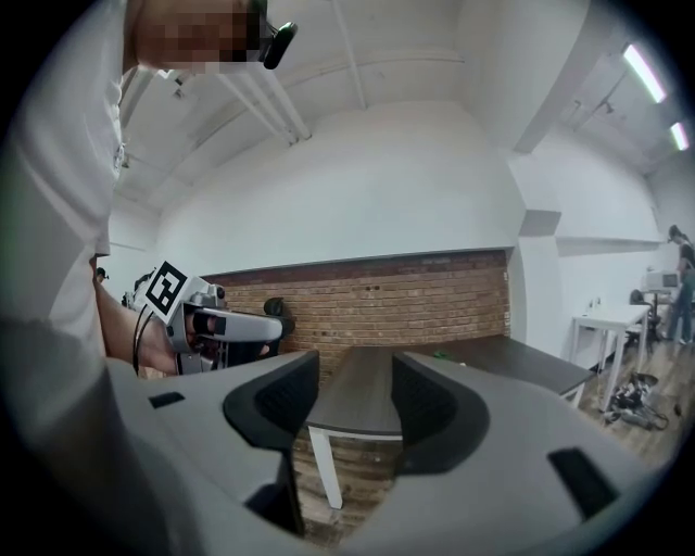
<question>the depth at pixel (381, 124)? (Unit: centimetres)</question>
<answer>124.1 centimetres</answer>
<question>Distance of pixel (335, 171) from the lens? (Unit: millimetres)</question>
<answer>1284 millimetres</answer>
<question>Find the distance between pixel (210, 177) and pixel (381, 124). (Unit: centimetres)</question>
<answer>250.9 centimetres</answer>
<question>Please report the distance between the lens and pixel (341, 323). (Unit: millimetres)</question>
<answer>1273 millimetres</answer>
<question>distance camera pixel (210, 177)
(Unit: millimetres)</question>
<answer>1818 millimetres</answer>
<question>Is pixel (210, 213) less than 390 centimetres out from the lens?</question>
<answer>Yes</answer>
